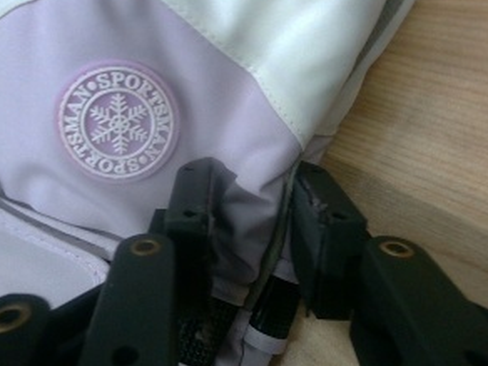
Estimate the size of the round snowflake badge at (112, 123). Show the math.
Real size ≈ 3.1 cm
Edges: (62, 138), (171, 107)
Size in pixels = √((171 - 62)² + (138 - 107)²) = 113 px
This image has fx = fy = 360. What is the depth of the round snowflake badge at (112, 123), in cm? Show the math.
Distance = focal length × real size / size in pixels = 360 × 3.1 / 113 = 9.9 cm
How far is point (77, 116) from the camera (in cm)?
9.5
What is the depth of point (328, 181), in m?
0.089
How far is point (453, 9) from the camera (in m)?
0.118
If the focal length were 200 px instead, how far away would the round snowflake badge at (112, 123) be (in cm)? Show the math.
Distance = focal length × real size / size in pixels = 200 × 3.1 / 113 = 5.5 cm
